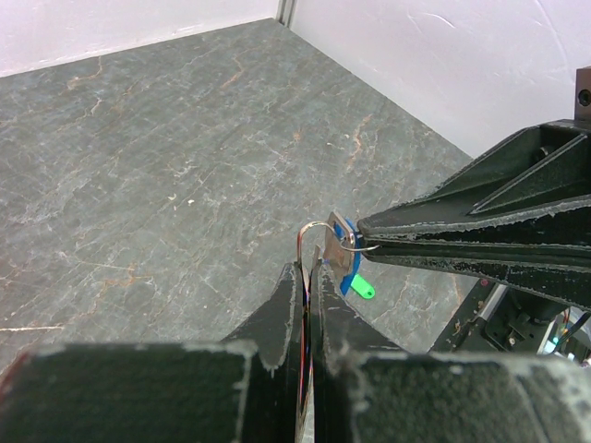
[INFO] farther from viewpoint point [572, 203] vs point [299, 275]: Point [299, 275].
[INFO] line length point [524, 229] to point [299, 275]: 7 centimeters.
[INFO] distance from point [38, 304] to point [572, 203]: 47 centimeters.
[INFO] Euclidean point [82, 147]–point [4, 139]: 9 centimeters.
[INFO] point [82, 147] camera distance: 56 centimeters.
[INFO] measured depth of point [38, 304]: 41 centimeters.
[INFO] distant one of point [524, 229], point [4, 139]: Point [4, 139].
